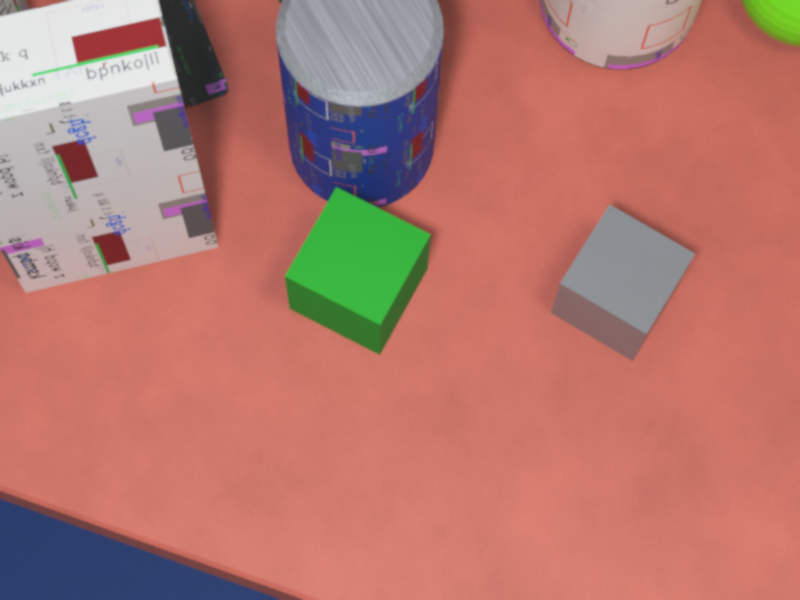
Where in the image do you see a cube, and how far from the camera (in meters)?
[357, 270], 0.759 meters

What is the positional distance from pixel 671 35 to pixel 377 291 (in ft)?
0.60

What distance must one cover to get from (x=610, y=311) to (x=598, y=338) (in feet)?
0.13

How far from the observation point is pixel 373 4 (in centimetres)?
71.2

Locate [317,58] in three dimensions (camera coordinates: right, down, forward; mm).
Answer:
(-32, -94, 705)

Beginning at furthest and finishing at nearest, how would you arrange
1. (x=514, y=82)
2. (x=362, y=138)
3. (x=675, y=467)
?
1. (x=514, y=82)
2. (x=675, y=467)
3. (x=362, y=138)

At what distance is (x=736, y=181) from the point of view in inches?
32.39

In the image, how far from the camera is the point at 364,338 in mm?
783

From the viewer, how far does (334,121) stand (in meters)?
0.72

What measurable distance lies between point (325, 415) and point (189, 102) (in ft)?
0.53

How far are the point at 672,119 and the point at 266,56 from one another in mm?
189

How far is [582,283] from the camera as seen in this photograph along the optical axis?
0.76 metres

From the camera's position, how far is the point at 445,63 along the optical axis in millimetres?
839

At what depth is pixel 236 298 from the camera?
0.80m

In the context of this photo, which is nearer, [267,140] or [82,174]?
[82,174]

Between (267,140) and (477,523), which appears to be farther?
(267,140)

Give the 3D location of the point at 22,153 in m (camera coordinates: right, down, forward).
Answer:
(-0.139, -0.054, 0.665)

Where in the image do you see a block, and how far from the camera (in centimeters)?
(621, 282), 76.3 centimeters

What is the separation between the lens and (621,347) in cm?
78.8
